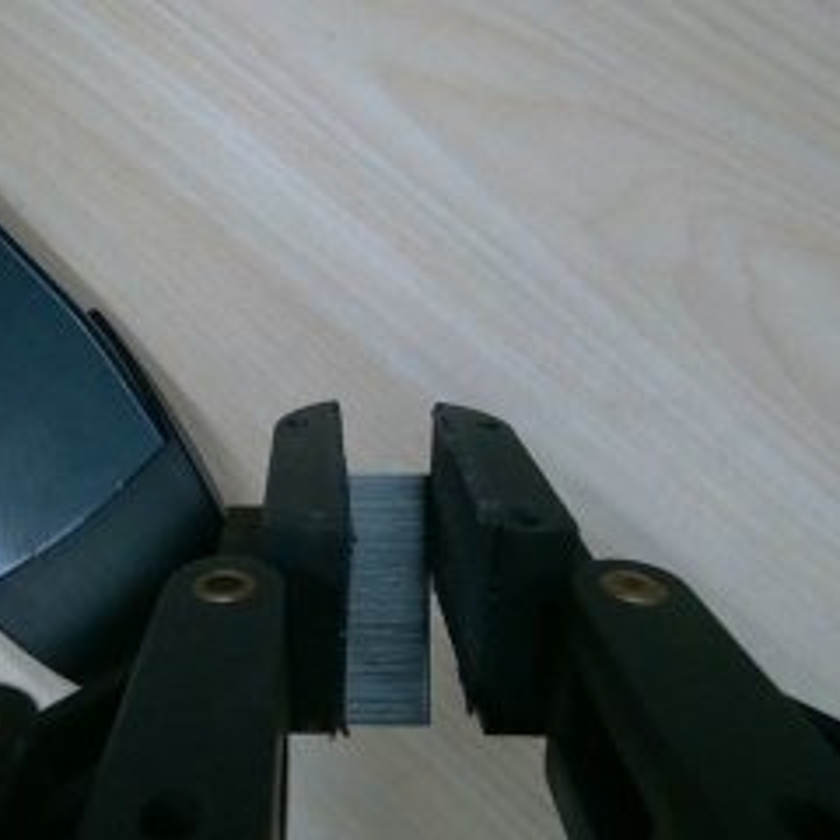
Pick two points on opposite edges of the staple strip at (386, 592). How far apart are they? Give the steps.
Real span ≈ 3.1 cm
Endpoints: (386, 474), (386, 726)
Span in pixels = 726 - 474 = 252 px
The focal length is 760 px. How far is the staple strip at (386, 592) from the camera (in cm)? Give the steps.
Distance = focal length · real span / span in pixels = 760 · 3.1 / 252 = 9.3 cm
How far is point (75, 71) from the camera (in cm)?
18.1
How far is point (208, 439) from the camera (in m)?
0.154
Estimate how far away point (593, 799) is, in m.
0.066
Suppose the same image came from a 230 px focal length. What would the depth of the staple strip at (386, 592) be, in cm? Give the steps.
Distance = focal length · real span / span in pixels = 230 · 3.1 / 252 = 2.8 cm
